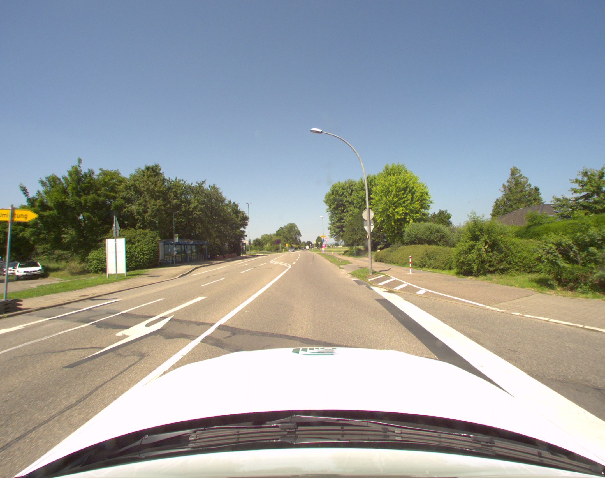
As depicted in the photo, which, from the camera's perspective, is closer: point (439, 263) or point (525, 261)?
point (525, 261)

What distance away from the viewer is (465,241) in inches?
484

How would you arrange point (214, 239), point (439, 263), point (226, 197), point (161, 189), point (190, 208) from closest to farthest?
point (439, 263) < point (161, 189) < point (190, 208) < point (226, 197) < point (214, 239)

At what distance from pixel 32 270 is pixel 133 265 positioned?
10190mm

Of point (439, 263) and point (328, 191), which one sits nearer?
point (439, 263)

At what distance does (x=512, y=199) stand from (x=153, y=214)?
1890 inches

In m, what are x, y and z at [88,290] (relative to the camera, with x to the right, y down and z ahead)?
(-9.02, 2.17, 11.77)

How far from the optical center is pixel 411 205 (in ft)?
118

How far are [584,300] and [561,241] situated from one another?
2.45m

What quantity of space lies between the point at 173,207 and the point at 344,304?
85.7 ft

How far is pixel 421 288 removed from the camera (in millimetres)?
9228

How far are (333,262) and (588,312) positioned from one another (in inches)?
759

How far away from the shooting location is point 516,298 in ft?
23.1

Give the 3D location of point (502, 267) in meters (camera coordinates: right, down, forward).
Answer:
(8.46, 1.19, 11.20)

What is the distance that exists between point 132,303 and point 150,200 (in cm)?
2041

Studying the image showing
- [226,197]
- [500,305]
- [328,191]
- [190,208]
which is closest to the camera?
[500,305]

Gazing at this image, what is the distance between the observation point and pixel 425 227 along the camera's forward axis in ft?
76.9

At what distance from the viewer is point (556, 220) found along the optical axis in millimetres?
18866

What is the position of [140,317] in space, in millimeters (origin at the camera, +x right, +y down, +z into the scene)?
(-3702, 1789, 6339)

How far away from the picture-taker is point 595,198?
1572cm

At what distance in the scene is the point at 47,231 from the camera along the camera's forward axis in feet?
76.2

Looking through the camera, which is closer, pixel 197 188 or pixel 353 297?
pixel 353 297

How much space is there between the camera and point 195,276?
17.0m
